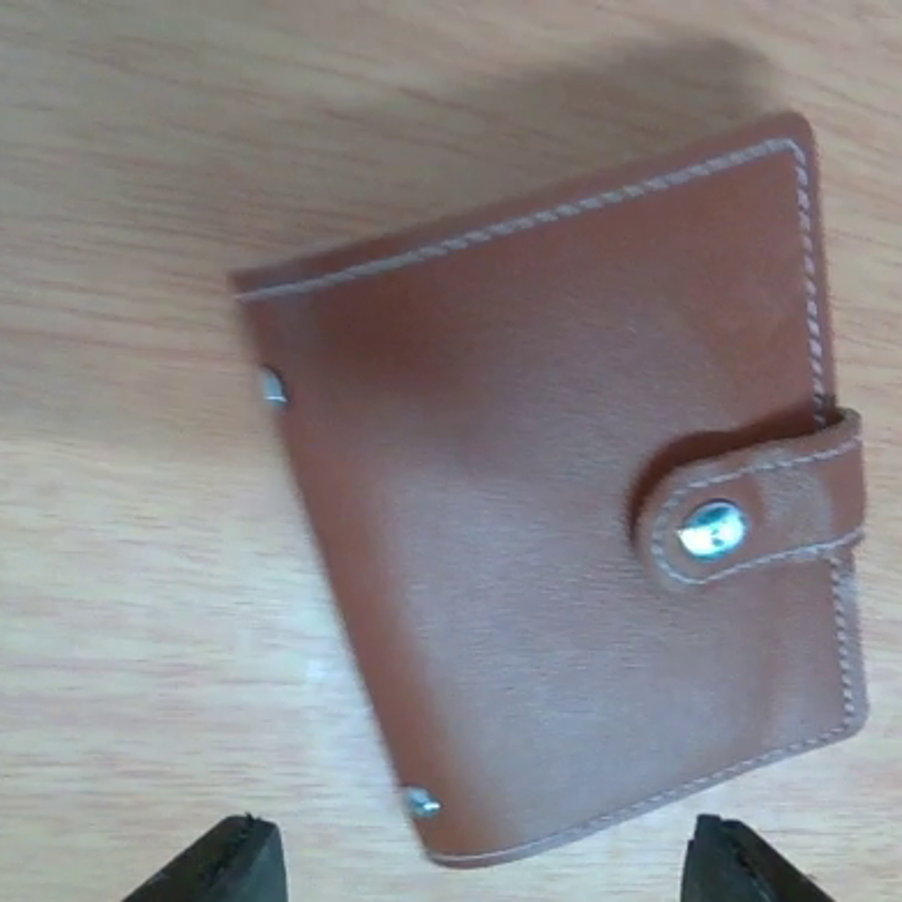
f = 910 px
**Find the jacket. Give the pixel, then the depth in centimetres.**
The camera can't see the jacket from here.

